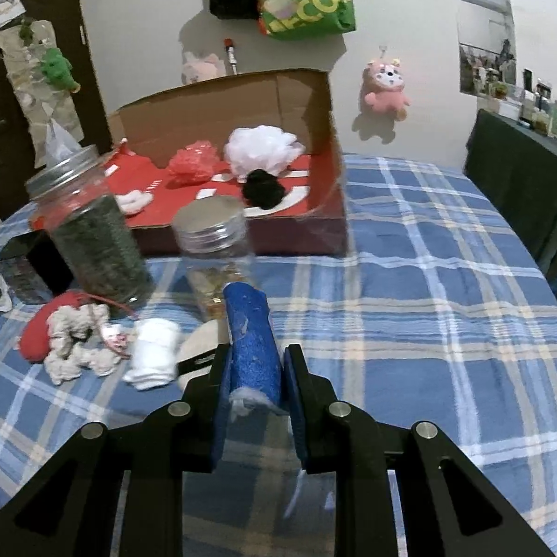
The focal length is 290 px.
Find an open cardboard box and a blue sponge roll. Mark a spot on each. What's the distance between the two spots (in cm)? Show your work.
Open cardboard box: at (222, 100), depth ≈ 37.5 cm
Blue sponge roll: at (250, 347), depth ≈ 11.3 cm
Offset in the image plane ≈ 30.4 cm
Depth offset = 37.5 - 11.3 = 26.2 cm
Straight-line distance = sqrt(offset in the image plane^2 + depth offset^2) = sqrt(30.4^2 + 26.2^2) = 40.1 cm
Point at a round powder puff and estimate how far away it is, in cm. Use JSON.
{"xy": [201, 344], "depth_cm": 16.5}
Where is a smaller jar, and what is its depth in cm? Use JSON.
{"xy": [217, 254], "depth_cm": 14.8}
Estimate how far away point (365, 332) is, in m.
0.166
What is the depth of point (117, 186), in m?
0.394
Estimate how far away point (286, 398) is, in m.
0.105
